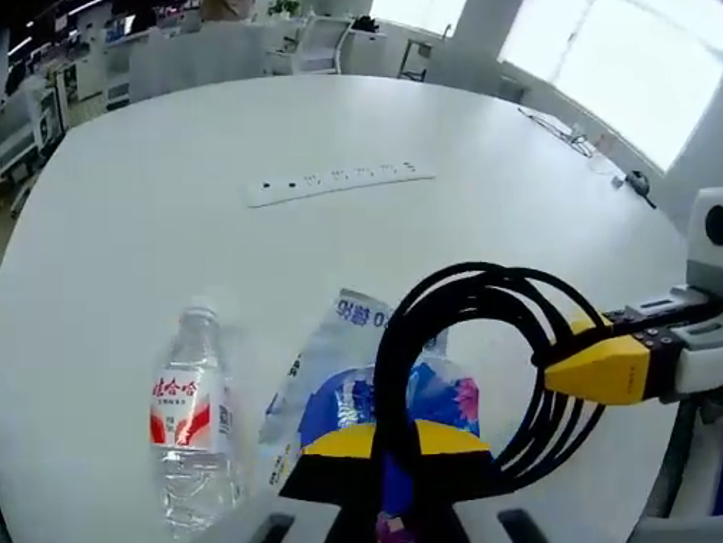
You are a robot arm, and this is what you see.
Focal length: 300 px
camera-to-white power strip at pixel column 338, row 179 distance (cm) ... 40.2
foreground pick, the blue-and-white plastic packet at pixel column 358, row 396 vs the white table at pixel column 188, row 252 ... blue-and-white plastic packet
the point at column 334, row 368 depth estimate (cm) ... 22.1
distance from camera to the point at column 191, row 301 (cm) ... 24.5
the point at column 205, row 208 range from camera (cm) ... 32.5
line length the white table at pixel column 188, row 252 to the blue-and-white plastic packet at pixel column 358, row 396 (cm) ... 22.5
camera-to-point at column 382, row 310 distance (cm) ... 25.1
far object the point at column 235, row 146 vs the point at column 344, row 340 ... point at column 235, row 146
